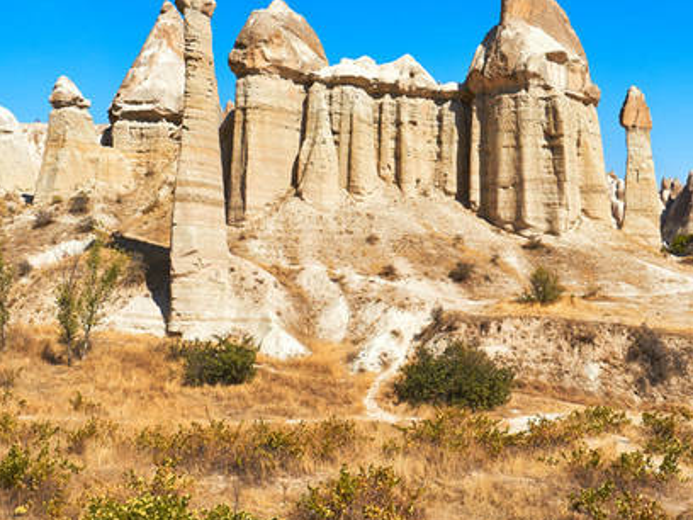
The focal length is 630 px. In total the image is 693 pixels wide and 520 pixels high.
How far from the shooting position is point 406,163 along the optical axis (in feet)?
127

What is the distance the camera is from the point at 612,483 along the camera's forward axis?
33.1 ft

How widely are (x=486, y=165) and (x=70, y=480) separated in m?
32.2

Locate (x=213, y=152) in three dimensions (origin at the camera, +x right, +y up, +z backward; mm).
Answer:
(-4989, 4214, -25108)

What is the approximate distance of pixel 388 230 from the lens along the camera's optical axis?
3525 cm

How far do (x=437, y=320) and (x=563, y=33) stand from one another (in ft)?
82.6

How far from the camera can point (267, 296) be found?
85.2ft

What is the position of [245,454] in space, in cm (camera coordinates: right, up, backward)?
(-167, -333, -1162)

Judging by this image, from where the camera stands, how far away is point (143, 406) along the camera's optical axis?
1632 cm

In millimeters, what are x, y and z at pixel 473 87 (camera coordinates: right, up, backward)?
(8181, 11113, -39285)

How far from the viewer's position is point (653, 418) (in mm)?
15001

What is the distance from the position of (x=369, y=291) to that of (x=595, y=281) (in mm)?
11912

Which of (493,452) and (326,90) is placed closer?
(493,452)

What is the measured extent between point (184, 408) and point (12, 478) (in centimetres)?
671

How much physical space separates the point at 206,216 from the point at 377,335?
25.9ft

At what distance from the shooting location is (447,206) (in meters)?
38.0

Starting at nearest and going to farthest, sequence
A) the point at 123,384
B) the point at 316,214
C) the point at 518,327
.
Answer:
the point at 123,384, the point at 518,327, the point at 316,214

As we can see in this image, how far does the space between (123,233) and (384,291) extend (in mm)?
15464

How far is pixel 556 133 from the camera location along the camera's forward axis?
36.0m

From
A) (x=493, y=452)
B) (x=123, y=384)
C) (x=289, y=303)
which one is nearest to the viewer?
(x=493, y=452)

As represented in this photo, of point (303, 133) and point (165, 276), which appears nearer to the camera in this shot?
point (165, 276)

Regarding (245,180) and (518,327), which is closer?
(518,327)

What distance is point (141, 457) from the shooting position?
11671 millimetres
